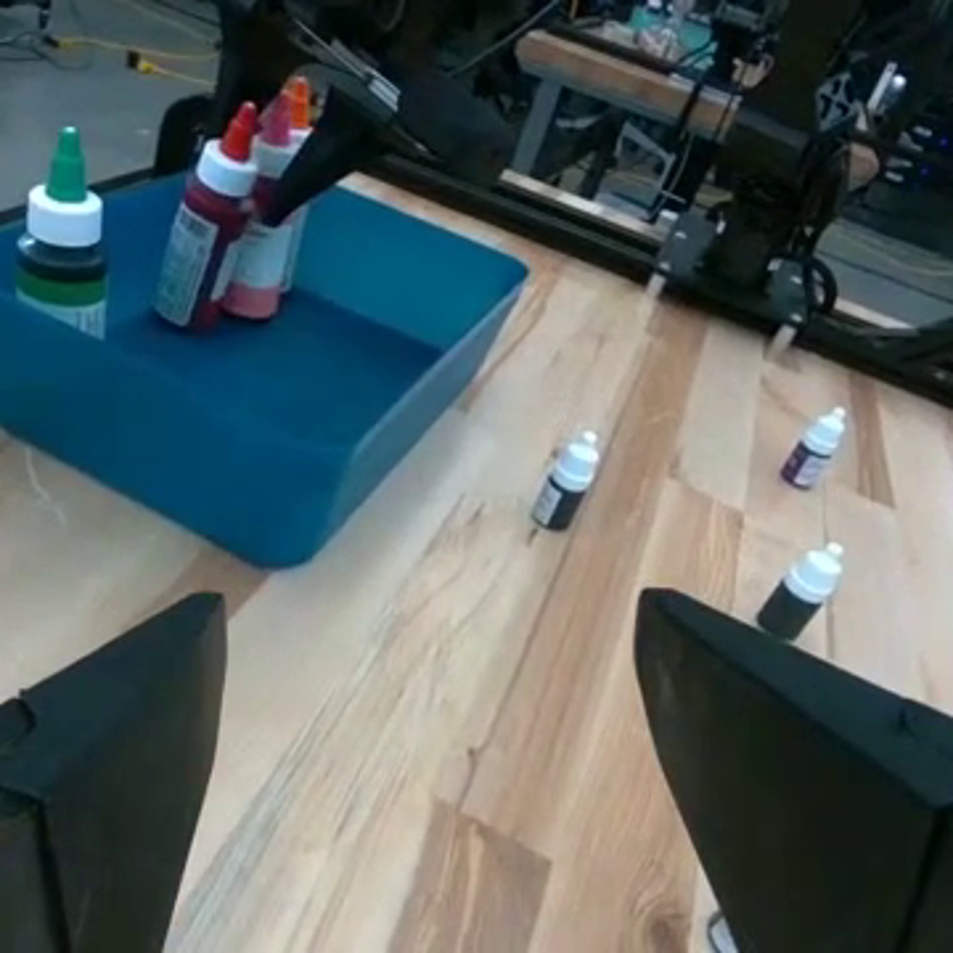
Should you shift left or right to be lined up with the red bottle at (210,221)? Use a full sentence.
To bring the tool in line with the red bottle at (210,221), nudge it left.
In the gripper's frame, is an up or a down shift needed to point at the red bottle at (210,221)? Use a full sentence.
In the tool frame, the vertical direction toward the red bottle at (210,221) is up.
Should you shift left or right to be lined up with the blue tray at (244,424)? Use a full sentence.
To bring the tool in line with the blue tray at (244,424), nudge it left.
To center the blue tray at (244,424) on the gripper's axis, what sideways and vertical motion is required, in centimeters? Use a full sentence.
The alignment correction needed for the blue tray at (244,424) in the gripper's own frame is 5.1 centimeters to the left and 2.7 centimeters down.
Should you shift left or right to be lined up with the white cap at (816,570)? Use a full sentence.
To bring the tool in line with the white cap at (816,570), nudge it right.
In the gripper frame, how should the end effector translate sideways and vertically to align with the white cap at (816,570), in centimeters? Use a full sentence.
The alignment correction needed for the white cap at (816,570) in the gripper's frame is 18.3 centimeters to the right and 10.3 centimeters down.
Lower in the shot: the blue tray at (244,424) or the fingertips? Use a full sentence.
In the shot, the fingertips appear lower than the blue tray at (244,424).
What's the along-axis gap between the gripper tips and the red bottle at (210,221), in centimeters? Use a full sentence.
Depth-wise, along the approach, the red bottle at (210,221) lies in front of the fingers by 34.9 centimeters.
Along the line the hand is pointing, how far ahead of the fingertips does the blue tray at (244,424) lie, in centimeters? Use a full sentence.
Along the tool axis, the blue tray at (244,424) sits beyond the tool tip by 19.1 centimeters.
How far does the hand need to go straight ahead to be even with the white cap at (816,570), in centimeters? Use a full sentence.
Moving straight along its axis, the tool tip reaches the level of the white cap at (816,570) after 23.3 centimeters.
